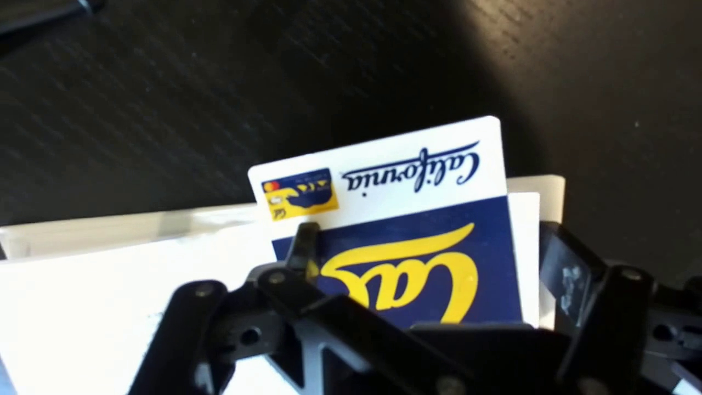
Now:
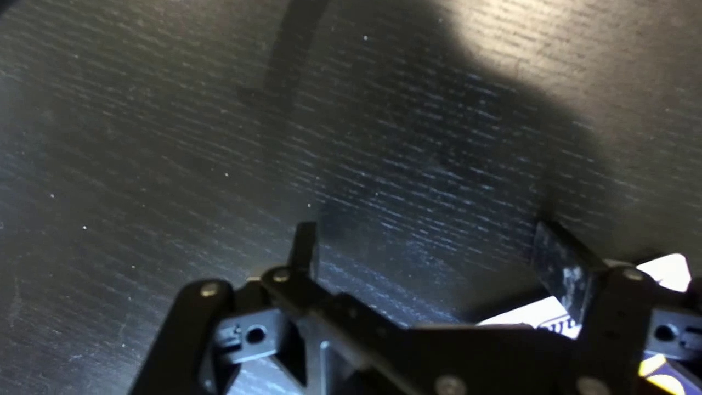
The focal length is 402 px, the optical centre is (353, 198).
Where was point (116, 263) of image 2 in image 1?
out of view
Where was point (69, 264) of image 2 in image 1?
out of view
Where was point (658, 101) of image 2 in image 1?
out of view
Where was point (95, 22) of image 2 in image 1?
out of view
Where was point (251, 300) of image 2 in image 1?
on the gripper
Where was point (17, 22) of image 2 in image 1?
out of view
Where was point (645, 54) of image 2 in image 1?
out of view
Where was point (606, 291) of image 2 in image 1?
on the gripper
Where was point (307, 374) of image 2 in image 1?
on the gripper
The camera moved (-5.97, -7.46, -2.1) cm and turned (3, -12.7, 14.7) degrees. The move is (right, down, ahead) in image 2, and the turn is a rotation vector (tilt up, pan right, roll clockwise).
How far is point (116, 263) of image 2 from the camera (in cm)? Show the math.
Match in image 1: out of view, so can't triangulate
Depth by eye ~ 18.6 cm
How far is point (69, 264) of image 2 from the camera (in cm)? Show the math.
Match in image 1: out of view, so can't triangulate
Depth by eye ~ 18.9 cm
